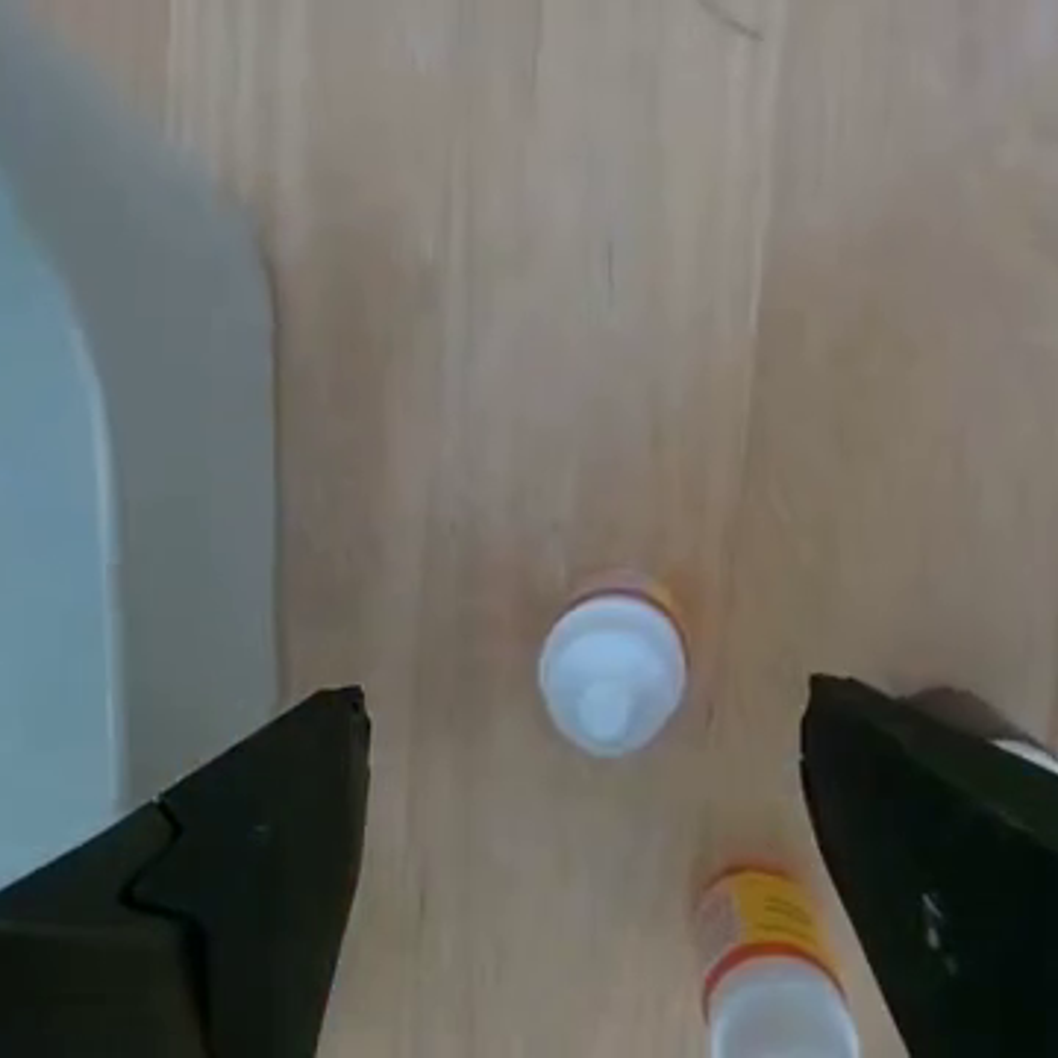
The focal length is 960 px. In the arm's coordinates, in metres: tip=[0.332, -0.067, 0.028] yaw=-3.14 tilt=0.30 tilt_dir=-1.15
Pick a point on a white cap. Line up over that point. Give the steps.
White cap: pixel (630, 700)
Where the gripper would land: (580, 689)
Error right in the image ~ 0.006 m
Error up in the image ~ -0.002 m
Image right, in the arm's axes = (cos(yaw), sin(yaw)) = (cos(-3.14), sin(-3.14)) = (-1.000, -0.002)
Image up, in the arm's axes = (-sin(yaw), cos(yaw)) = (0.002, -1.000)
Move = error right * image right + error up * image up = 0.006 * (-1.000, -0.002) + (-0.002) * (0.002, -1.000) = (-0.006, 0.002) m
Target = tip + move = (0.332, -0.067) + (-0.006, 0.002) = (0.326, -0.065) m
Distance to move = sqrt((-0.006)**2 + 0.002**2) = 0.006 m
Lined up to begin with (within 0.02 m)? 0.006 < 0.02, so yes
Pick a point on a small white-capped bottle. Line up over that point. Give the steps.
Small white-capped bottle: pixel (771, 985)
Where the gripper would land: (580, 689)
Error right in the image ~ 0.025 m
Error up in the image ~ -0.038 m
Image right, in the arm's axes = (cos(yaw), sin(yaw)) = (cos(-3.14), sin(-3.14)) = (-1.000, -0.002)
Image up, in the arm's axes = (-sin(yaw), cos(yaw)) = (0.002, -1.000)
Move = error right * image right + error up * image up = 0.025 * (-1.000, -0.002) + (-0.038) * (0.002, -1.000) = (-0.025, 0.038) m
Target = tip + move = (0.332, -0.067) + (-0.025, 0.038) = (0.307, -0.029) m
Distance to move = sqrt((-0.025)**2 + 0.038**2) = 0.045 m
Lined up to begin with (within 0.02 m)? 0.045 >= 0.02, so no
